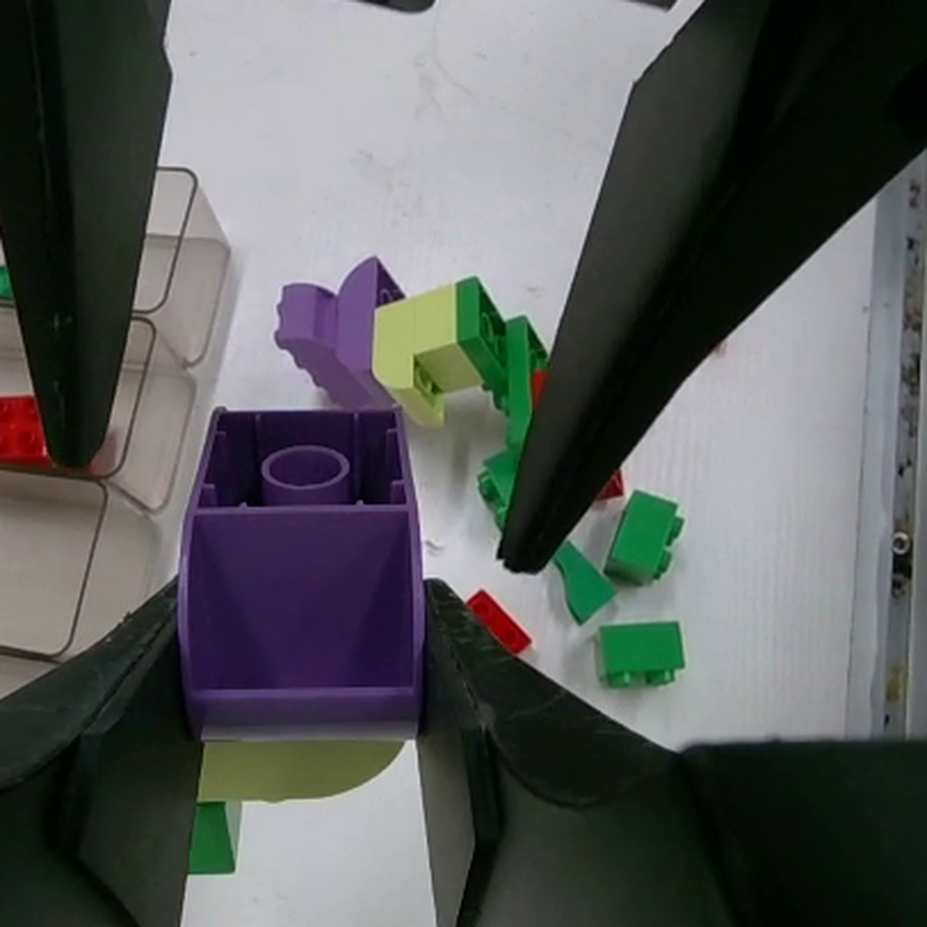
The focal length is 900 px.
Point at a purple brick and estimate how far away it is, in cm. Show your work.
Pixel: (302, 622)
Endpoints: (181, 575), (421, 575)
Size in the image = 421 - 181 = 240 px
Physical size ≈ 3.3 cm
Distance = focal length * physical size / size in the image = 900 * 3.3 / 240 = 12.4 cm
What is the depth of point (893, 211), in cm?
42.2
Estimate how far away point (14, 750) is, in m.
0.079
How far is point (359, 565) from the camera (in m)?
0.126
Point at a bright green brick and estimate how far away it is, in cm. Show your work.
Pixel: (642, 656)
Endpoints: (599, 654), (683, 654)
Size in the image = 683 - 599 = 84 px
Physical size ≈ 3.3 cm
Distance = focal length * physical size / size in the image = 900 * 3.3 / 84 = 35.4 cm
